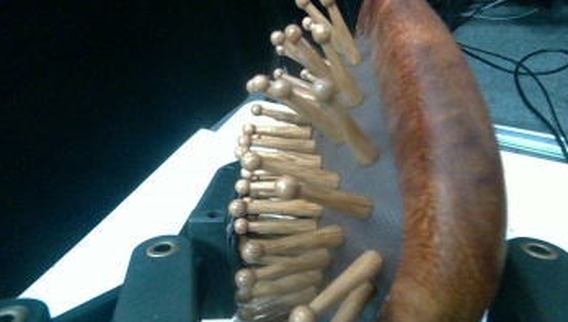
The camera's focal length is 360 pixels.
Hey, which is nearer the camera, the surface at (506, 49) or the brush at pixel (436, 178)? brush at pixel (436, 178)
Estimate the real-world distance between the brush at pixel (436, 178) and the surface at (5, 36). Answer in cm. Round it. 106
How much greater is the camera distance to the surface at (88, 185) than to the surface at (5, 36)? Answer in cm. Round it. 21
